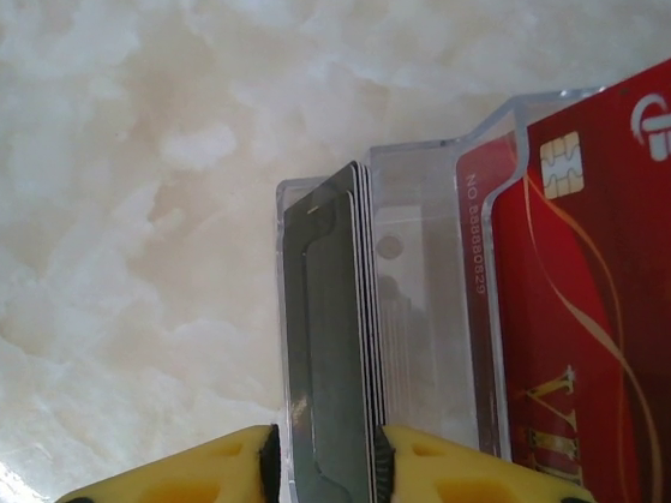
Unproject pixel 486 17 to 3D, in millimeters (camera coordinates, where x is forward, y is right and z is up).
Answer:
(169, 53, 82)

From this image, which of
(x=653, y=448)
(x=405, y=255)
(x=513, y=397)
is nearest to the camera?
(x=653, y=448)

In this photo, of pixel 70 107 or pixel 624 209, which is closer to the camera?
pixel 624 209

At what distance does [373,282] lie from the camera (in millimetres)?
104

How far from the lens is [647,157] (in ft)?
0.245

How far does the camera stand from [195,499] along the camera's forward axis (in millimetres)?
70

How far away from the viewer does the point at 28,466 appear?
0.151 m

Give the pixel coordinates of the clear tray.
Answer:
(423, 217)

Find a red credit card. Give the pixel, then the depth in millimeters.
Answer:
[588, 325], 82 millimeters

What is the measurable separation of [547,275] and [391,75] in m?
0.103

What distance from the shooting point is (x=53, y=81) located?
0.169 m

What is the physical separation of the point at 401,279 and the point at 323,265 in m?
0.042

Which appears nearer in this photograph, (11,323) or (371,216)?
(371,216)

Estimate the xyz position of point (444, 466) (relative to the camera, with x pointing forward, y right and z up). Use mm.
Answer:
(71, 17, -33)

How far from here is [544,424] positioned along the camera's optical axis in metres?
0.090

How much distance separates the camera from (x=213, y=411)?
0.501 feet

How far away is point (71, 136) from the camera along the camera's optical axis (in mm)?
166

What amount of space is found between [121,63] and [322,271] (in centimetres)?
11.3
